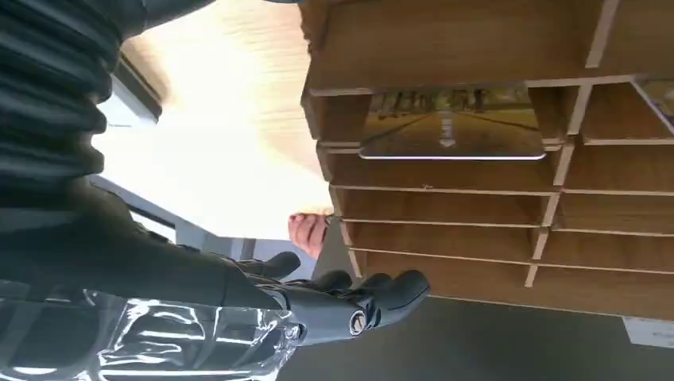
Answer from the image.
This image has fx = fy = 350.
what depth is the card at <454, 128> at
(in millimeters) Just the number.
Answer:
111
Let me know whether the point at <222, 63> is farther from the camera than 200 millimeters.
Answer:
yes
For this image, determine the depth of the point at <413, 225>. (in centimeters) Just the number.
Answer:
20
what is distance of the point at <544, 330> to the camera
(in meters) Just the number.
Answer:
0.27
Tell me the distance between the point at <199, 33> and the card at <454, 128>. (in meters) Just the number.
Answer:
0.19
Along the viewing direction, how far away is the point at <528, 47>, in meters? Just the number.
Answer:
0.12
